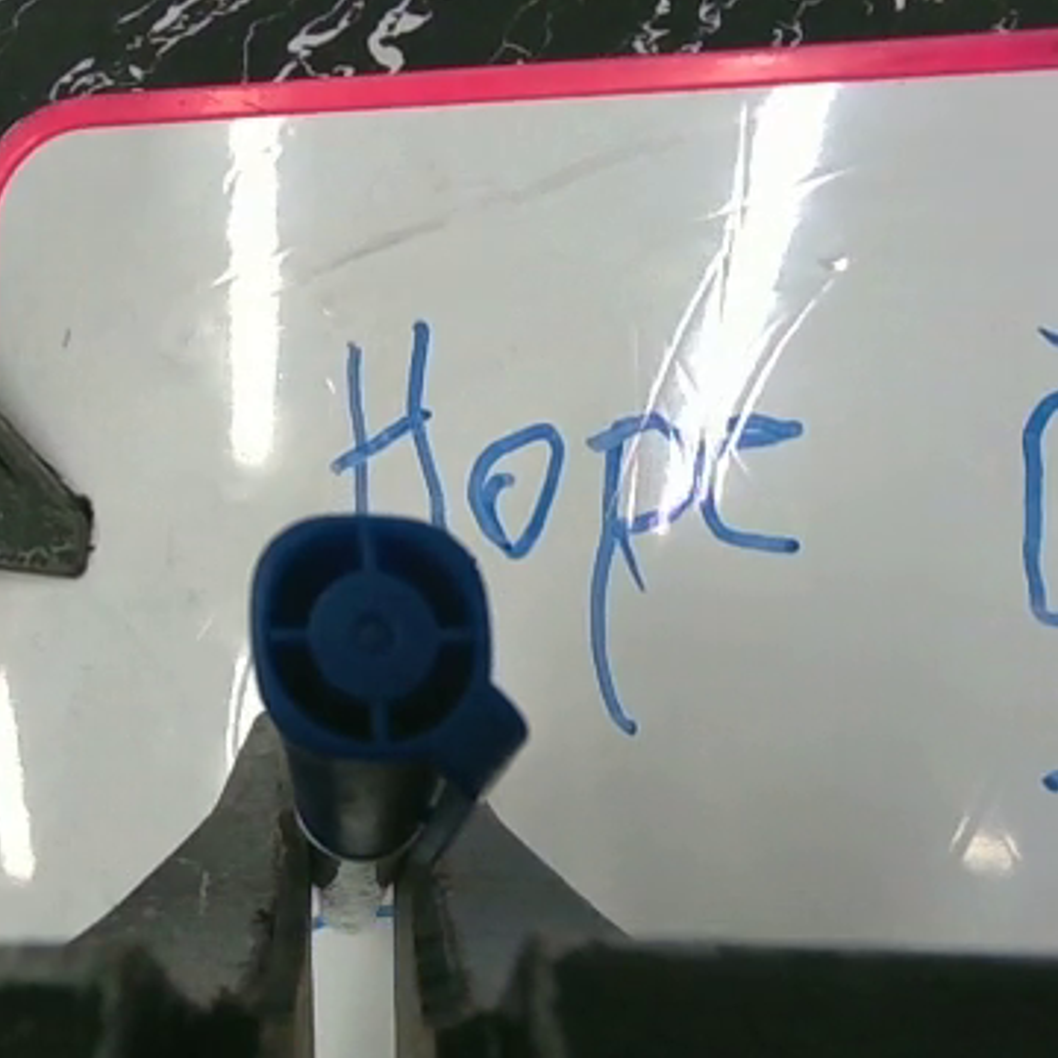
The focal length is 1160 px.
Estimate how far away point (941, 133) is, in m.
0.183
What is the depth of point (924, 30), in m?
0.471
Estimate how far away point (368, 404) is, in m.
0.210
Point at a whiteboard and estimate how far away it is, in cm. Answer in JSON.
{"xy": [844, 389], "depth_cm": 18.9}
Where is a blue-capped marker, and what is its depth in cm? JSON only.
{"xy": [374, 650], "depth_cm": 6.4}
